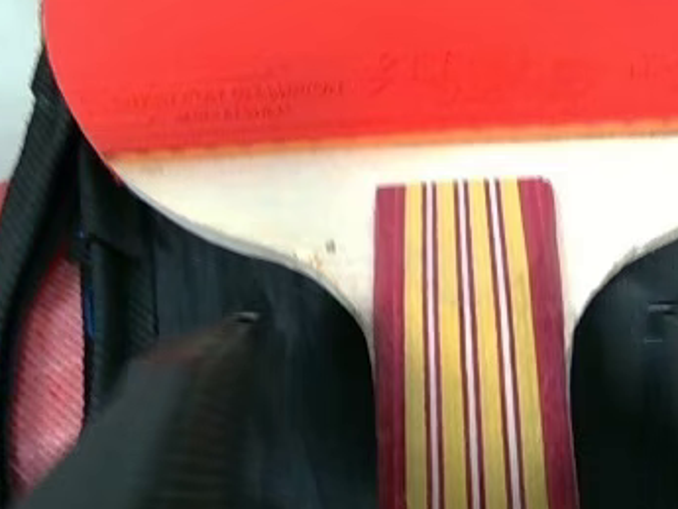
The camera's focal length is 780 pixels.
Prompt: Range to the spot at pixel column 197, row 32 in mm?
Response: 133

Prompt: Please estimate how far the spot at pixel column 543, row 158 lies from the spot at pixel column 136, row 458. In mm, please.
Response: 77

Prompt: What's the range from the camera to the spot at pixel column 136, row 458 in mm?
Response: 69

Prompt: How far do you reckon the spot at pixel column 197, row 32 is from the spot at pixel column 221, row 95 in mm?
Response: 13

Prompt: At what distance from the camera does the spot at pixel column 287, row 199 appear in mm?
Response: 122

